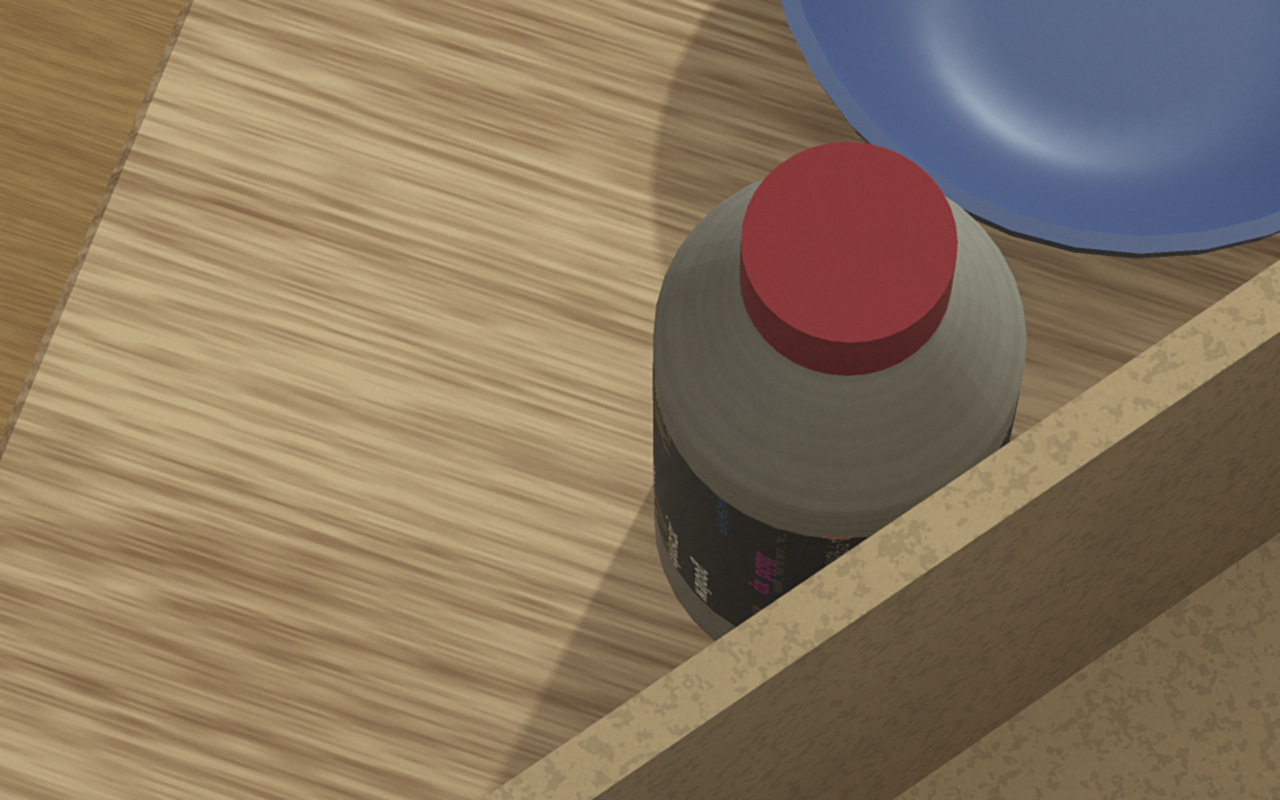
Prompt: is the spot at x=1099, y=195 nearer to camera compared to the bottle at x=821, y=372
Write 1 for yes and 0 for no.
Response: 0

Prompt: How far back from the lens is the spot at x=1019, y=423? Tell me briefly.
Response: Roughly 755 mm.

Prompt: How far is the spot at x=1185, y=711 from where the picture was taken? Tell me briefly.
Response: Somewhere near 734 mm.

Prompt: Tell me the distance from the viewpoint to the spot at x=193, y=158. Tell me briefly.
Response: Somewhere near 772 mm.

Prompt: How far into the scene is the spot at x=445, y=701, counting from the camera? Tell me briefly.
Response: 738 mm.

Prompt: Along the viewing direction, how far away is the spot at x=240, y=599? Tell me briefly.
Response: 745 mm or so.

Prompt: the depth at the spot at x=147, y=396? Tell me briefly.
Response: Its depth is about 757 mm.

